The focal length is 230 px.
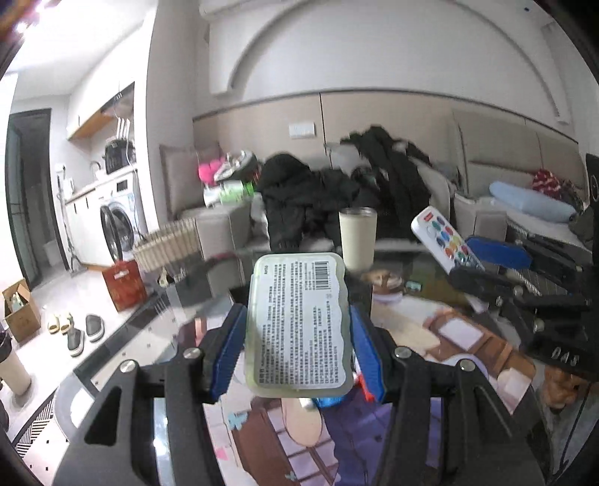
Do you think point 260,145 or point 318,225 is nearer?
point 318,225

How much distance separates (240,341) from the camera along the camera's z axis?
102 millimetres

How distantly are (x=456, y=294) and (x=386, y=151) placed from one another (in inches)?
32.42

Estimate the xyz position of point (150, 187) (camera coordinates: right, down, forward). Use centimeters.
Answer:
(-96.3, -40.3, 124.3)

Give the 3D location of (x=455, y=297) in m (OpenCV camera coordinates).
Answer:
(0.295, 0.090, 0.349)

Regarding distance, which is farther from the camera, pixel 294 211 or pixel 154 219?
pixel 154 219

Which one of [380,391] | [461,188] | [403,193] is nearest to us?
[380,391]

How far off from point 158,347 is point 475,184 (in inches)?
67.10

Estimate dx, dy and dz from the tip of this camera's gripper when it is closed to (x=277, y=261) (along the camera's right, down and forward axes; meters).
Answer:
(-0.011, -0.027, 0.004)

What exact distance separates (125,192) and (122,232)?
28.5 cm

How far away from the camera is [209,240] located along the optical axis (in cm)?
96.6

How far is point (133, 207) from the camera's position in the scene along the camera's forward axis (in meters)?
1.273

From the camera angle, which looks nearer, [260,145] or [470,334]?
[470,334]

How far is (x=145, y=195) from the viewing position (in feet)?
4.167

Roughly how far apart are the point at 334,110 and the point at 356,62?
0.447 m

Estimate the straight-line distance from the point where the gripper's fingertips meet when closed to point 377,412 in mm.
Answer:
177

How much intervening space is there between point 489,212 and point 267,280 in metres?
0.986

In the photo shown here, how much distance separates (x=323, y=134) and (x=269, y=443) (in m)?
1.607

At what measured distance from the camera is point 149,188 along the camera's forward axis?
4.086ft

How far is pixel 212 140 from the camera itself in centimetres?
159.6

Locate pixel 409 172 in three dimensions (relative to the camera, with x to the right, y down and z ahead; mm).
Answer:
(472, -324, 854)

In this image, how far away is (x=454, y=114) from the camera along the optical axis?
3.545 ft

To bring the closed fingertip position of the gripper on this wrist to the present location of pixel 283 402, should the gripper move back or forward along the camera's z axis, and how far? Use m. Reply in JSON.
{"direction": "forward", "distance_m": 0.089}

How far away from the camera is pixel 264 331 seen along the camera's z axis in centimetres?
11.1

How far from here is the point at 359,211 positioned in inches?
20.63

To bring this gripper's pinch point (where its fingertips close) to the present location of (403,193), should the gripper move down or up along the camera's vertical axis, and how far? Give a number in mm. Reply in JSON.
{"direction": "up", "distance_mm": 260}

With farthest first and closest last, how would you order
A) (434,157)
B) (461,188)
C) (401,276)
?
(434,157) → (461,188) → (401,276)
